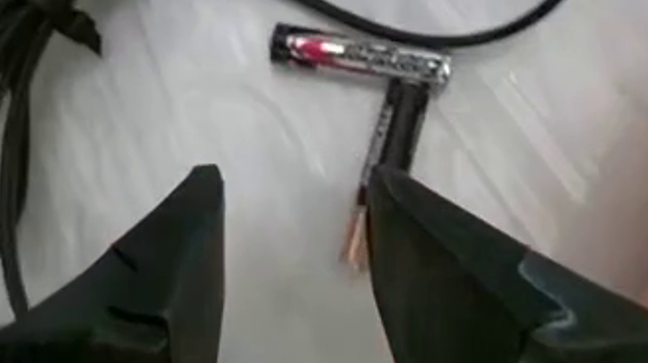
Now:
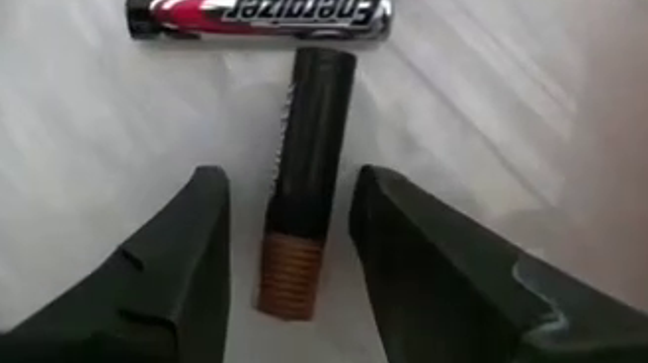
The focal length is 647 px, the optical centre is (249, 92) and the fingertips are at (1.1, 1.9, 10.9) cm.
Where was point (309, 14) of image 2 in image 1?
[393, 65]
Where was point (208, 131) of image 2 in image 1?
[313, 134]
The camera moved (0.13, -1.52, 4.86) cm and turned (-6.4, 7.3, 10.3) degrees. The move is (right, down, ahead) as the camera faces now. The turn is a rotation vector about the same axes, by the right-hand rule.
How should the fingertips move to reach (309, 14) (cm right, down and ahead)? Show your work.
Match in image 1: (393, 65)
Lens distortion: small
With the camera's turn undone = (393, 65) rotated by (6.4, -7.3, -10.3) degrees = (297, -24)
Parallax in y = -24 - 14 = -38 px
Pixels from centre = -24 - 92 = -116 px
Depth = (focal length · move down - pixels from centre · move ahead) / parallax = (647 · (-1.52) - (-116) · 4.86) / (-38) = (-983.44 - (-563.76)) / (-38) = -419.68 / (-38) = 11.0 cm
Right of the camera = (x - centre x) · depth / focal length = (309 - 249) · 11.0 / 647 = 1.0 cm
Down from the camera = (y - centre y) · depth / focal length = (14 - 92) · 11.0 / 647 = -1.3 cm
Offset = (right, down, depth) - fingertips = (1.0, -1.3, 11.0) - (1.1, 1.9, 10.9) = (-0.1, -3.2, 0.1) cm
Between the fingers? no
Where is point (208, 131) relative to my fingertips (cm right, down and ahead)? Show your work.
Match in image 1: (313, 134)
Lens distortion: small
With the camera's turn undone = (313, 134) rotated by (6.4, -7.3, -10.3) degrees = (231, 57)
Parallax in y = 57 - 131 = -74 px
Pixels from centre = 57 - 92 = -35 px
Depth = (focal length · move down - pixels from centre · move ahead) / parallax = (647 · (-1.52) - (-35) · 4.86) / (-74) = (-983.44 - (-170.1)) / (-74) = -813.34 / (-74) = 11.0 cm
Right of the camera = (x - centre x) · depth / focal length = (208 - 249) · 11.0 / 647 = -0.7 cm
Down from the camera = (y - centre y) · depth / focal length = (131 - 92) · 11.0 / 647 = 0.7 cm
Offset = (right, down, depth) - fingertips = (-0.7, 0.7, 11.0) - (1.1, 1.9, 10.9) = (-1.8, -1.2, 0.1) cm
Between the fingers? maybe
